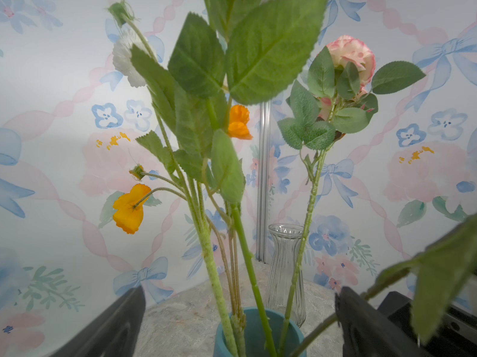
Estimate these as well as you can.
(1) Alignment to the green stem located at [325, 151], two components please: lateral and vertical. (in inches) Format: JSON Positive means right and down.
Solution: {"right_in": 4.0, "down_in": -0.6}
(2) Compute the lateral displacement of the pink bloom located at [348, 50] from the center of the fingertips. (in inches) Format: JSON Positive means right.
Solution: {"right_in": 5.2}
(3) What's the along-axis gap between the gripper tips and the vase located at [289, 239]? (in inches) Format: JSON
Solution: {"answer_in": 11.4}
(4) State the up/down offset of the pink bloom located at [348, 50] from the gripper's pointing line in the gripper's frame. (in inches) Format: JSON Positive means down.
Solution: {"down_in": -4.5}
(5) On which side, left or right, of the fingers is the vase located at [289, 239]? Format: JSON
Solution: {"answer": "right"}
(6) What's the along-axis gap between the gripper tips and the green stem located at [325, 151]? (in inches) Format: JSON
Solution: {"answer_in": 6.2}
